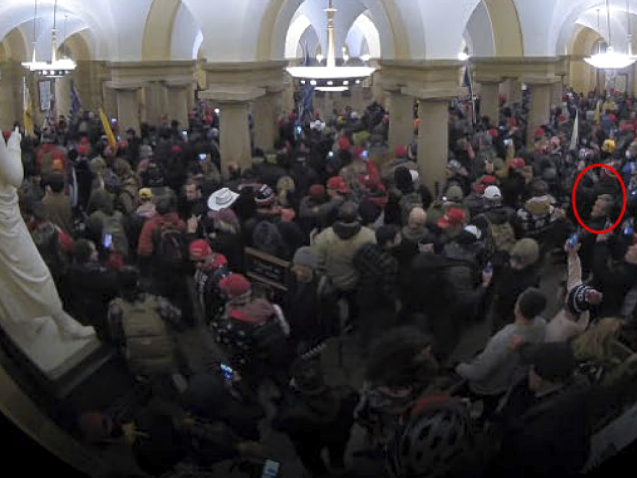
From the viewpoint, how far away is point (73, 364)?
4.78m

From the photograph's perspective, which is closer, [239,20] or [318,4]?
[239,20]

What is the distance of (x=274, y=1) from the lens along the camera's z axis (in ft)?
28.9

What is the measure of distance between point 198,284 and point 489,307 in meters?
1.78

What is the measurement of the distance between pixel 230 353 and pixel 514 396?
5.74 feet

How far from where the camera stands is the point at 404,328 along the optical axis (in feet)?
15.6

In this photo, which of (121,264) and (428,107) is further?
(428,107)

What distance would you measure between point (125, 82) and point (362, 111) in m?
12.3

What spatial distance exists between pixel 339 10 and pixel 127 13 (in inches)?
378

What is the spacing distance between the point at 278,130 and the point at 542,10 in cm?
375

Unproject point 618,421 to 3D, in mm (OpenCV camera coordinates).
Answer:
(1882, 1145, 4988)

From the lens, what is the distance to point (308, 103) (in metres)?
12.2

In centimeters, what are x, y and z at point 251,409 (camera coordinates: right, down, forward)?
(-41, 105, 489)

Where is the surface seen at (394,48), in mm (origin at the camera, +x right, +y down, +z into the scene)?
(855, -2125, 8883)

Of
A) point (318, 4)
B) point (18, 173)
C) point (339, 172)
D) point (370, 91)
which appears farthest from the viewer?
point (370, 91)

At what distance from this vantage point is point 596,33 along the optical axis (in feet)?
86.9

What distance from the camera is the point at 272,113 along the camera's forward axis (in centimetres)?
1048

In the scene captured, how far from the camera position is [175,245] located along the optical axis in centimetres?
498

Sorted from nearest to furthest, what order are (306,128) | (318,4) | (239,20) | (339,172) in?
(339,172)
(239,20)
(306,128)
(318,4)

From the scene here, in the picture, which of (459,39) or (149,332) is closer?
(149,332)

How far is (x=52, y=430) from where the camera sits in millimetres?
5039

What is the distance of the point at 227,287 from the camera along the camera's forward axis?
4727mm

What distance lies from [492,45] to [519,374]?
7613 mm
